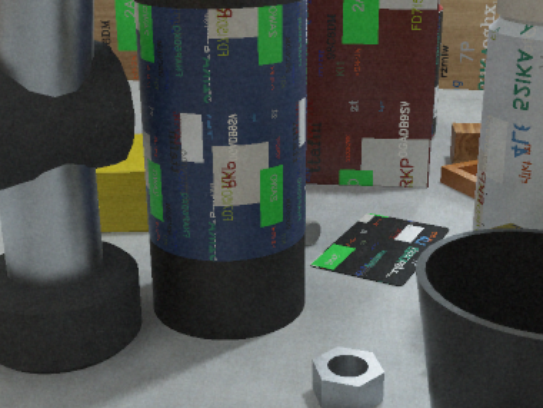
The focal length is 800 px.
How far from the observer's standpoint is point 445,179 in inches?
22.10

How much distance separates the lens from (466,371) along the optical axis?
0.779 ft

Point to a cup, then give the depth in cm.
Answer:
[530, 392], 22.7 cm

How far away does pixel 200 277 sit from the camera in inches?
14.20

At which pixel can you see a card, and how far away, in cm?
[380, 249], 46.0 cm

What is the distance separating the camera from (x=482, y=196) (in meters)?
0.383

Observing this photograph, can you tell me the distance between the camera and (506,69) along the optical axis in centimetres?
35.1

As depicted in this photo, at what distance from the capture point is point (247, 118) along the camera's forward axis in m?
0.334

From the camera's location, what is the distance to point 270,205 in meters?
0.354
